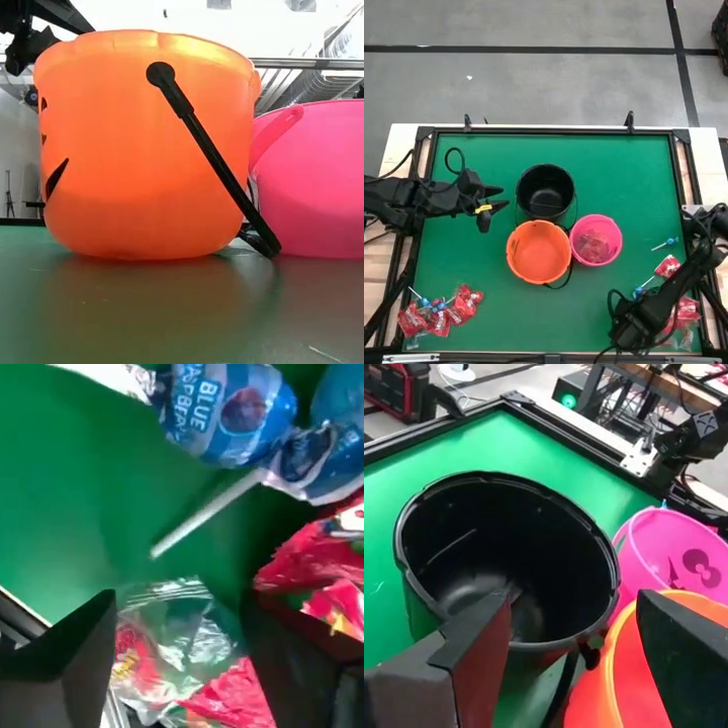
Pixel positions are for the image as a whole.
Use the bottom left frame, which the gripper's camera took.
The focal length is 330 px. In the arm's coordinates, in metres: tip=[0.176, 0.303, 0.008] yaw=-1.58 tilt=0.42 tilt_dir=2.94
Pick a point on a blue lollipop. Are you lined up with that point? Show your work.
Blue lollipop: at (229, 409)
Going straight down, the gripper lands at: (184, 596)
Gap right in the picture ≈ 0.004 m
Gap up in the picture ≈ 0.065 m
Picture right, in the arm's axes = (cos(yaw), sin(yaw)) = (cos(-1.58), sin(-1.58)) = (-0.009, -1.000)
Picture up, in the arm's axes = (-sin(yaw), cos(yaw)) = (1.000, -0.009)
Move = gap right × picture right + gap up × picture up = 0.004 × (-0.009, -1.000) + 0.065 × (1.000, -0.009) = (0.065, -0.005) m
Target = tip + move = (0.176, 0.303) + (0.065, -0.005) = (0.241, 0.298) m
Length of the move = √(0.065² + (-0.005)²) = 0.065 m
Lined up (within 0.02 m)? 0.065 ≥ 0.02, so no
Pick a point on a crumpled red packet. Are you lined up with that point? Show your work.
Crumpled red packet: at (172, 642)
Going straight down, the gripper lands at: (184, 596)
Gap right in the picture ≈ -0.003 m
Gap up in the picture ≈ -0.012 m
Picture right, in the arm's axes = (cos(yaw), sin(yaw)) = (cos(-1.58), sin(-1.58)) = (-0.009, -1.000)
Picture up, in the arm's axes = (-sin(yaw), cos(yaw)) = (1.000, -0.009)
Move = gap right × picture right + gap up × picture up = -0.003 × (-0.009, -1.000) + (-0.012) × (1.000, -0.009) = (-0.012, 0.003) m
Target = tip + move = (0.176, 0.303) + (-0.012, 0.003) = (0.164, 0.306) m
Length of the move = √((-0.012)² + 0.003²) = 0.012 m
Lined up (within 0.02 m)? 0.012 < 0.02, so yes
